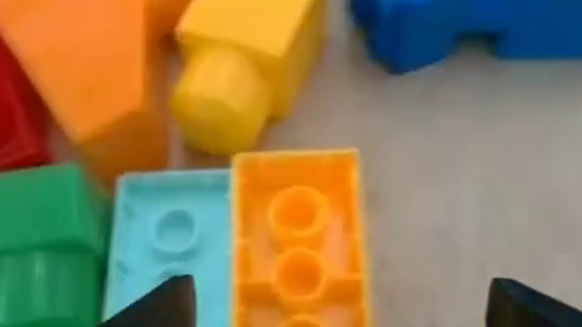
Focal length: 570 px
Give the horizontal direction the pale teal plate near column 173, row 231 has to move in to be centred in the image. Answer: right
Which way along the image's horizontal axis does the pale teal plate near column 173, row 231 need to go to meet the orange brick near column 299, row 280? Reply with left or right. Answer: right
